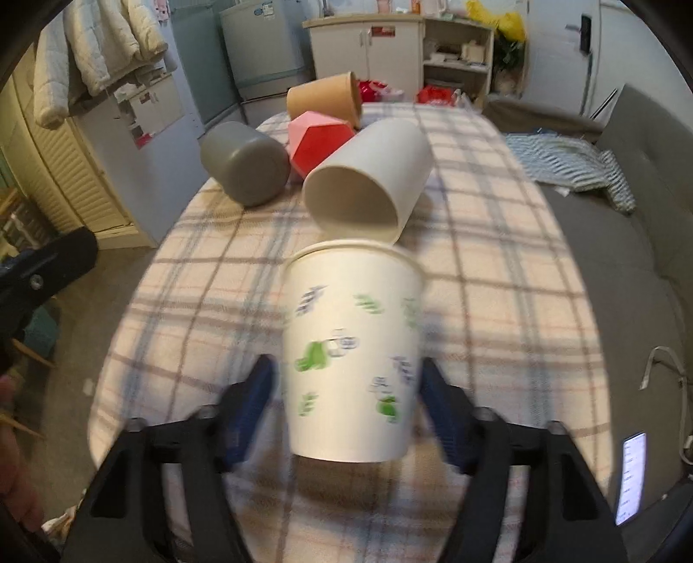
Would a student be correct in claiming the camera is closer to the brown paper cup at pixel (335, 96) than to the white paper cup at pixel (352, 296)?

no

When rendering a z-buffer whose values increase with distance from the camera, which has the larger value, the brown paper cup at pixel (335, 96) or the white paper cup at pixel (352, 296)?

the brown paper cup

